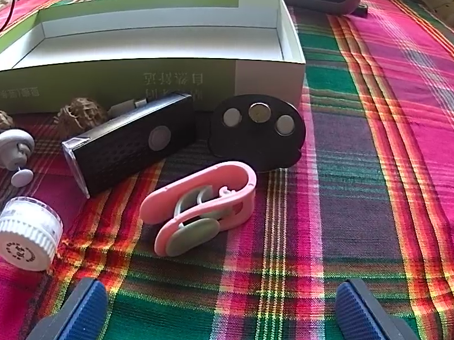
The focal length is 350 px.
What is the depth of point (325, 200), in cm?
15.1
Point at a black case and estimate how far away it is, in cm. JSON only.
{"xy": [131, 147], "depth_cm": 15.2}
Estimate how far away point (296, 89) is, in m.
0.180
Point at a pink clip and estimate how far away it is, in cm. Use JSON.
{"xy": [204, 208], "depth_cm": 12.7}
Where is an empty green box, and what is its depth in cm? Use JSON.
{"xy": [131, 79], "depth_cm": 18.1}
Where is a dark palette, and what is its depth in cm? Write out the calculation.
Pixel: (258, 129)
Opposite edges: (211, 114), (301, 148)
Size in pixels = √((301 - 211)² + (148 - 114)²) = 96 px
True size ≈ 4.7 cm
Distance = focal length × true size / size in pixels = 350 × 4.7 / 96 = 17.1 cm
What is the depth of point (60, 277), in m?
0.124
